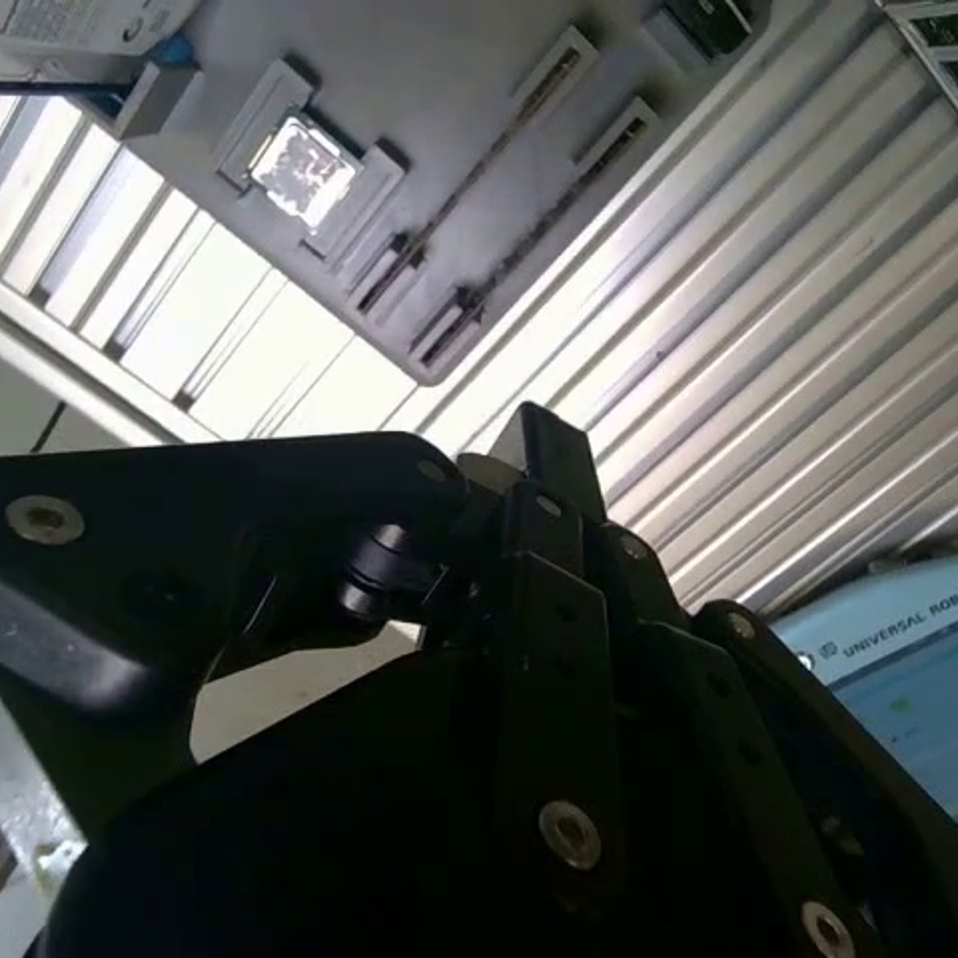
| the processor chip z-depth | 13in. |
